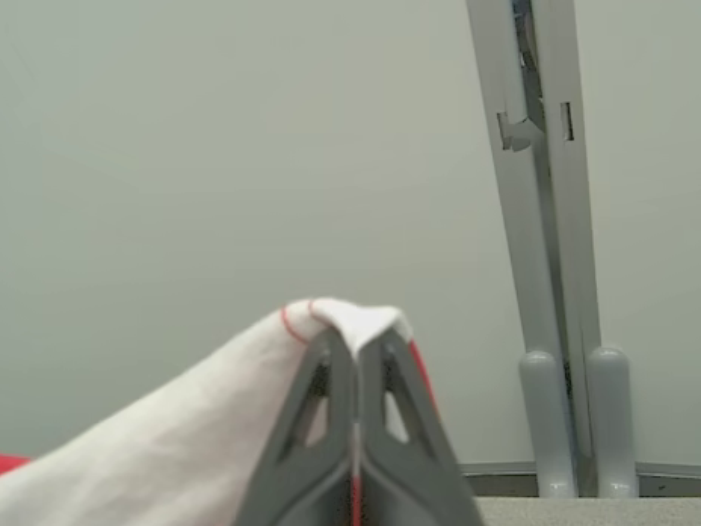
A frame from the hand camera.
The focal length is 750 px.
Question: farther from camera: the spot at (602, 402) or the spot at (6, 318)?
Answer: The spot at (6, 318).

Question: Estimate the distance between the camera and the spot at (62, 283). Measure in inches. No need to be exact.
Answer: Roughly 35 inches.

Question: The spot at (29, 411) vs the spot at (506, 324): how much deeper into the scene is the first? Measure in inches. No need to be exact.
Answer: Roughly 9 inches.

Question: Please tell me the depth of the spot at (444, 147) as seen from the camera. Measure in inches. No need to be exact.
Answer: Roughly 28 inches.

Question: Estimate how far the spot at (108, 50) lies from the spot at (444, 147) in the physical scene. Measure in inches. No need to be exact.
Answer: Roughly 13 inches.

